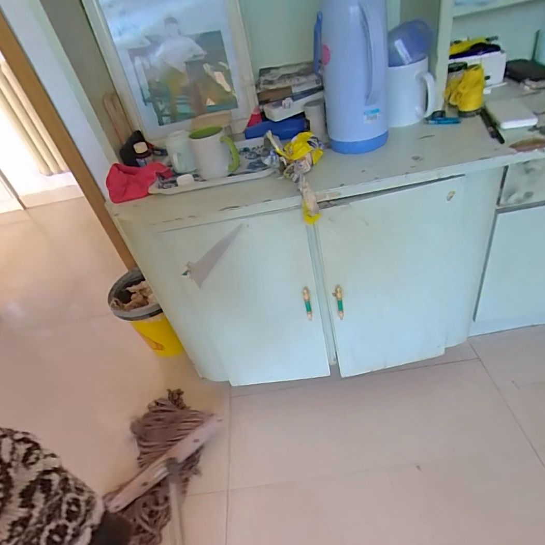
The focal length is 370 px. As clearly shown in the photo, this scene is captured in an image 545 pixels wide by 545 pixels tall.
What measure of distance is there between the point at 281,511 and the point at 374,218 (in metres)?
0.775

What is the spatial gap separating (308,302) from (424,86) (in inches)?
21.09

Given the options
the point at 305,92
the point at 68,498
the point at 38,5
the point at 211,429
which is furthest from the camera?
the point at 211,429

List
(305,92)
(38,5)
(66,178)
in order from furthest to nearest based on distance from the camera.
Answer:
(66,178) > (305,92) > (38,5)

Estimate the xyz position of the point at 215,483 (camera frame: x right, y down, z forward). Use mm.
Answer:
(-159, 589, 1042)

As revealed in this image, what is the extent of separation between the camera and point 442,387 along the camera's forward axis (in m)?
1.083

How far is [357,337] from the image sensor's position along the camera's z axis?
3.094 ft

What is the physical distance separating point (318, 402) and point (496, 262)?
2.095ft

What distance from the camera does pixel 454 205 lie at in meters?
0.739

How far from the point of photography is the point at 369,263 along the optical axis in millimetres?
816

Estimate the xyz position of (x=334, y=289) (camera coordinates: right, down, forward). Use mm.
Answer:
(142, 39, 855)

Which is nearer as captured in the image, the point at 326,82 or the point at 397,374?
the point at 326,82

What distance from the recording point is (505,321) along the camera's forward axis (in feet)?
3.718

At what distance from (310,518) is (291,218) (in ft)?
2.499

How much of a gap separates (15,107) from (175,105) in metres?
1.390

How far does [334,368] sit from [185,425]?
0.476m

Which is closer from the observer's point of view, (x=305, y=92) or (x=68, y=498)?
(x=68, y=498)

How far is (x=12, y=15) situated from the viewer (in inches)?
32.59

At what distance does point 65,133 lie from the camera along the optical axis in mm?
1073

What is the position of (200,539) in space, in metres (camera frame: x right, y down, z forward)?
(-0.179, 0.666, 0.929)

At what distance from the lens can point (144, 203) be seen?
822 mm

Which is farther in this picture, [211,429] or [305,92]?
[211,429]

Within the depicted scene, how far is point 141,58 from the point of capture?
96.7cm
